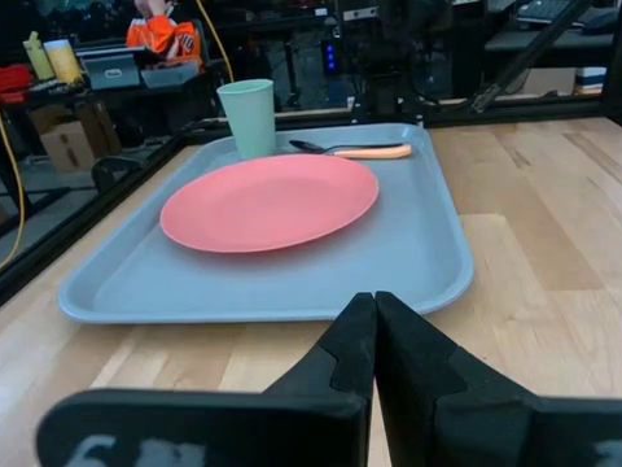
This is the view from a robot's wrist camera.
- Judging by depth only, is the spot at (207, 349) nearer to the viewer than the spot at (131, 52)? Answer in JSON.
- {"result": true}
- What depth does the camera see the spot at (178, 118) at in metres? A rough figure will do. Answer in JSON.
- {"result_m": 2.0}
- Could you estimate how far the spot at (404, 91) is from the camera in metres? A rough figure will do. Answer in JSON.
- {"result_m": 0.7}
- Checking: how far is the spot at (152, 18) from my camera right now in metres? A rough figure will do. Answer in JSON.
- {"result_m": 1.9}
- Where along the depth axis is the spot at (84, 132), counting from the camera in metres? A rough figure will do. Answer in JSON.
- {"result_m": 3.1}
